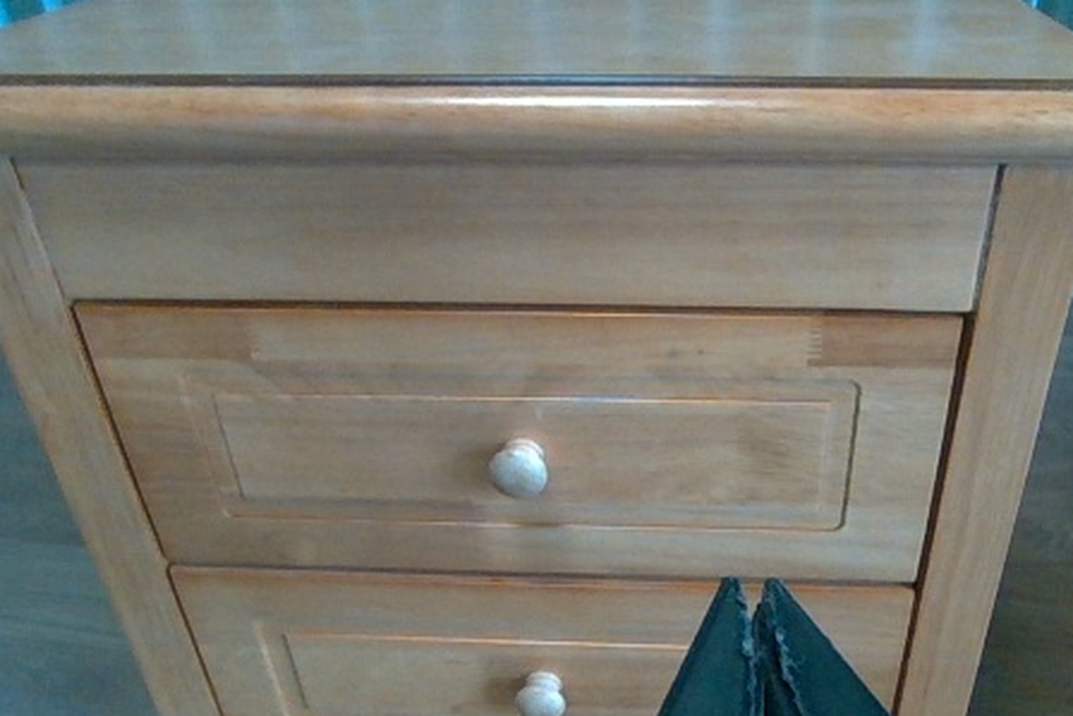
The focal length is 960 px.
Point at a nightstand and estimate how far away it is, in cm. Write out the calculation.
Position in the image: (532, 281)
Edge pixels: (35, 420), (1066, 313)
Span in pixels = √((1066 − 35)² + (420 − 313)²) = 1037 px
Physical span ≈ 44.2 cm
Depth = focal length × physical span / span in pixels = 960 × 44.2 / 1037 = 40.9 cm
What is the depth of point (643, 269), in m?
0.369
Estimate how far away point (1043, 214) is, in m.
0.353
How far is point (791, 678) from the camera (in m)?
0.081
